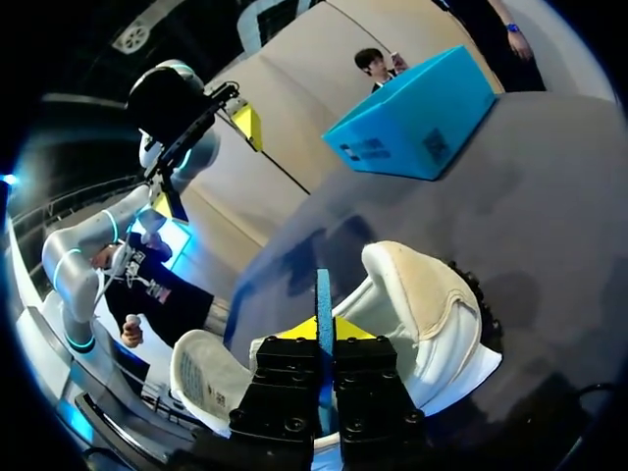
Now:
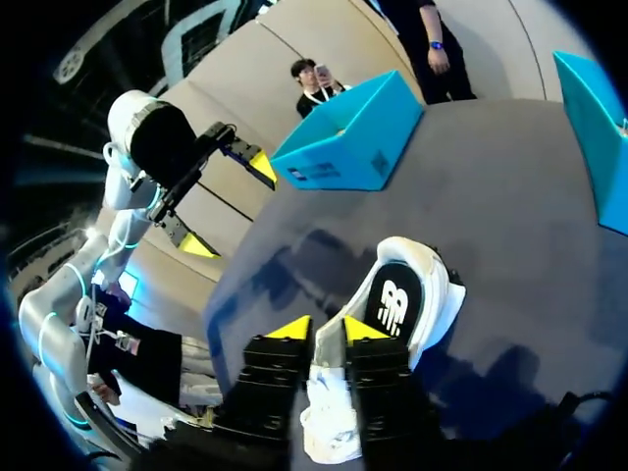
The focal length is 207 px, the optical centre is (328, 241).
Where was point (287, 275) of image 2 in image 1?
[312, 261]
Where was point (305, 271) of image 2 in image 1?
[329, 260]
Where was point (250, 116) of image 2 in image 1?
[323, 94]
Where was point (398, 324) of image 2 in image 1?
hidden
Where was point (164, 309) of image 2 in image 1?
[209, 268]
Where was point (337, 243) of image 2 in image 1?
[370, 236]
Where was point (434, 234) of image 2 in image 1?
[487, 250]
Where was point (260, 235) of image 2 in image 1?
[307, 212]
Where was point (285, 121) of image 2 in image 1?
hidden
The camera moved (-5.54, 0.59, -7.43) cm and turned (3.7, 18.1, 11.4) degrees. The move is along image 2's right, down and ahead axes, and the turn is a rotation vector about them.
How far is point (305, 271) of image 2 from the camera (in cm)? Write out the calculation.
Same point in image 1: (329, 260)
Lens distortion: small
With the camera's turn undone = (329, 260) rotated by (-3.7, -18.1, -11.4) degrees = (267, 281)
Parallax in x = 267 − 305 = -38 px
Pixels from centre = 267 − 328 = -61 px
Depth = (focal length × move right − pixels from centre × move ahead) / parallax = (207 × (-5.54) − (-61) × (-7.43)) / (-38) = (-1146.78 − 453.23) / (-38) = -1600.01 / (-38) = 42.1 cm
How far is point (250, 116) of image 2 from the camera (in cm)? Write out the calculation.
Same point in image 1: (323, 94)
Lens distortion: too large to triangulate
Estimated depth ≈ 143.3 cm
